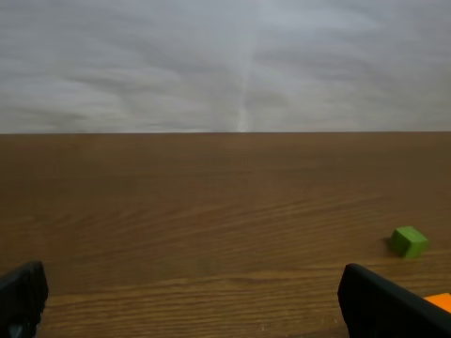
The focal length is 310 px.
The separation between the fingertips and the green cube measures 38 cm.
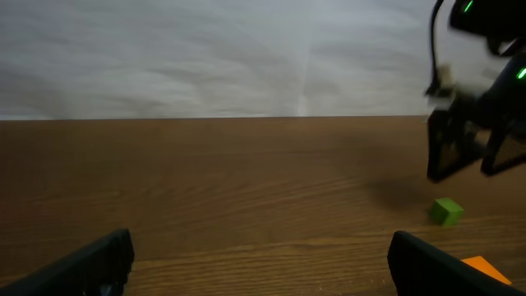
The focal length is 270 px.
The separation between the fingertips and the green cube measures 38 cm.
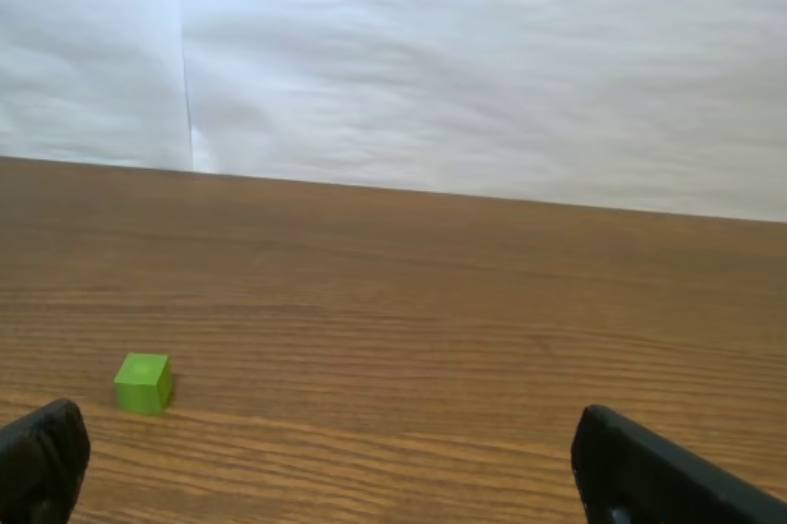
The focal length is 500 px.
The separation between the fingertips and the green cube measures 24 cm.
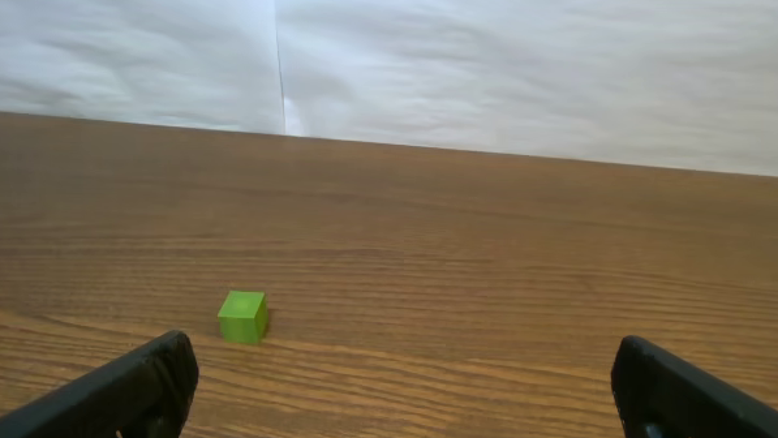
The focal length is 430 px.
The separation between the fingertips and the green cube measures 24 cm.
